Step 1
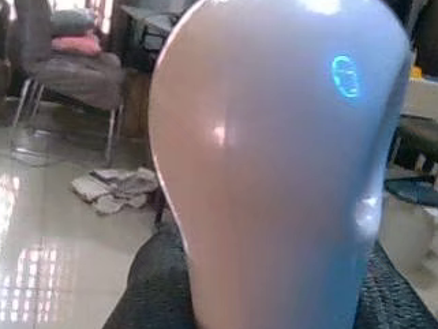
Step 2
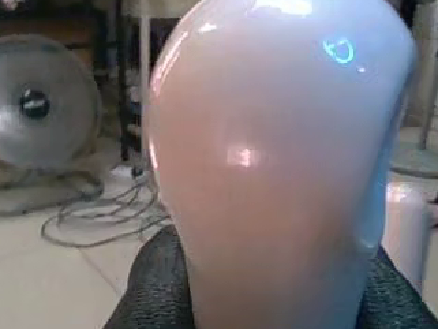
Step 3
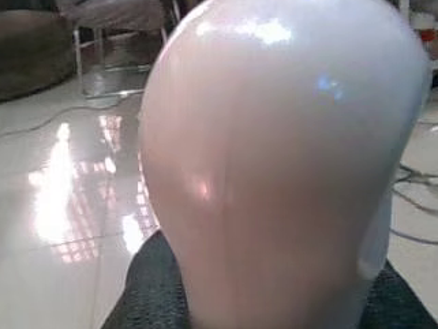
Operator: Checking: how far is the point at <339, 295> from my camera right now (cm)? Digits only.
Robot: 5.7
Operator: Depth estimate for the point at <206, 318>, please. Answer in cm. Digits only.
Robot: 5.9
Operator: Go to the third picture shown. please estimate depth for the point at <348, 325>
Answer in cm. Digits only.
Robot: 5.9
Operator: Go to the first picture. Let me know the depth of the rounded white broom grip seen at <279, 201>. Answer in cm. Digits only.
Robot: 5.9
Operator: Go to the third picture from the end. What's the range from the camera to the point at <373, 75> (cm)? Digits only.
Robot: 6.3
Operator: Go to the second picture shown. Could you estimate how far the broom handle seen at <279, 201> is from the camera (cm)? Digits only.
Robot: 5.8
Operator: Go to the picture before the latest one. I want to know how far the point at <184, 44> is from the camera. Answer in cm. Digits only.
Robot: 6.5
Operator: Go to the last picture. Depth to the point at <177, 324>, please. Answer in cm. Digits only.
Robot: 6.4
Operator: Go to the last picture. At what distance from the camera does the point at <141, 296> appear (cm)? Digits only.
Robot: 6.8
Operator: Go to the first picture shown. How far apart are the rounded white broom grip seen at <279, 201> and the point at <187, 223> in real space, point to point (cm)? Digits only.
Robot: 1.1
